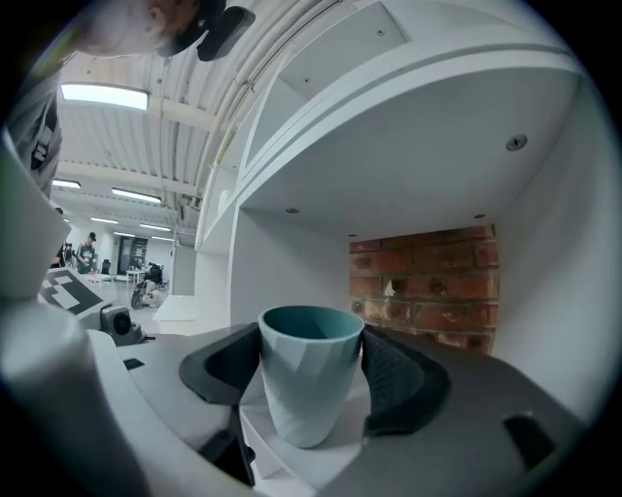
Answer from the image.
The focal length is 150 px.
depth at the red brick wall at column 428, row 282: 24.7 cm
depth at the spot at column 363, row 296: 34.4 cm
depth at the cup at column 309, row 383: 6.7 cm
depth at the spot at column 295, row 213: 15.7 cm
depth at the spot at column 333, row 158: 7.6 cm
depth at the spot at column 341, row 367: 7.1 cm
